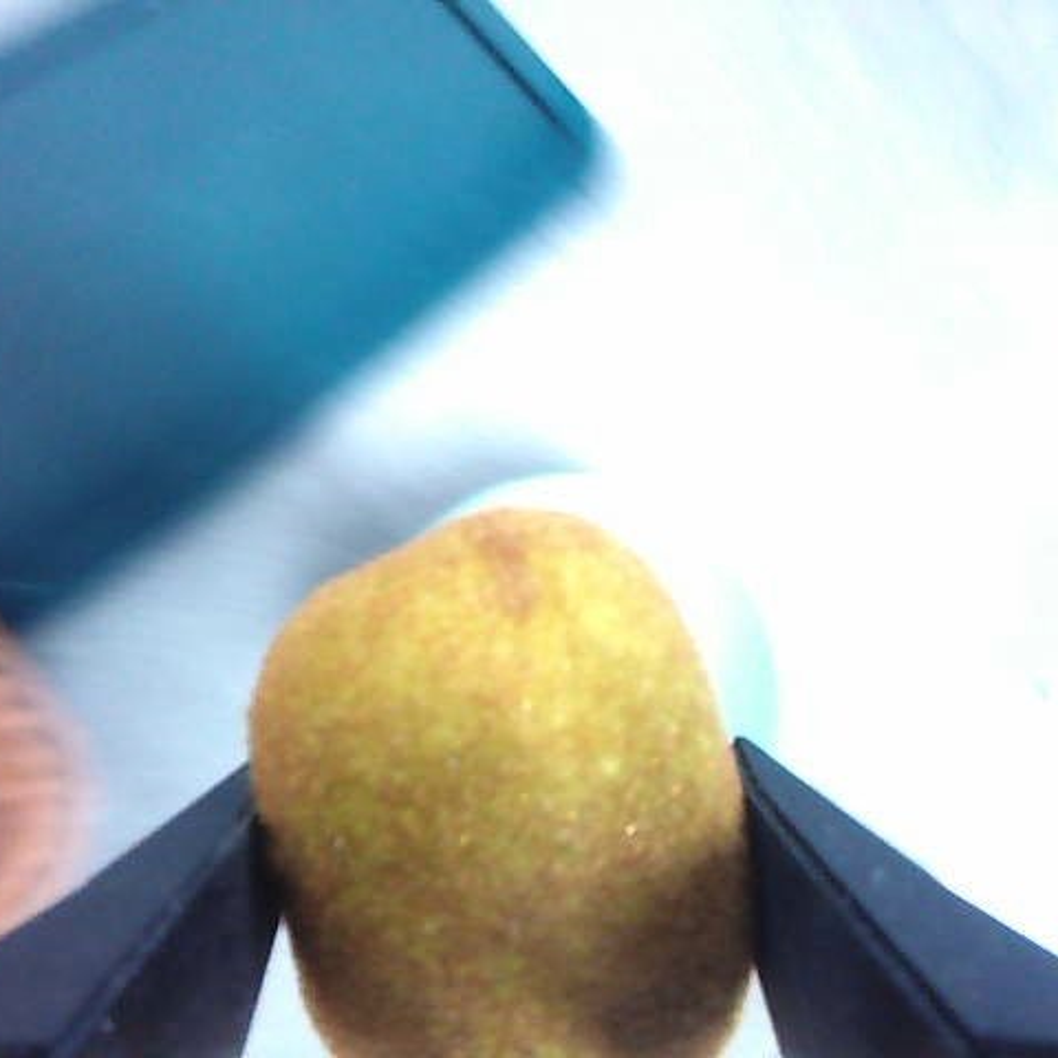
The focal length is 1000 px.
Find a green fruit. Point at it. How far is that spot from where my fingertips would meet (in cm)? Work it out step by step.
Where the fingertips would meet: pixel (520, 770), depth ≈ 12.3 cm
Green fruit: pixel (492, 770), depth ≈ 9.1 cm
Ahead = object depth − fingertip depth = 9.1 − 12.3 = -3.2 cm
Right of the fingertips ≈ -0.3 cm
Down from the fingertips ≈ -0.8 cm
Distance = √(ahead² + right² + down²) = √((-3.2)² + (-0.3)² + (-0.8)²) = 3.3 cm
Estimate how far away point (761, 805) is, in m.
0.103
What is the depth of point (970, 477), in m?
0.388
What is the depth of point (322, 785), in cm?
9.5
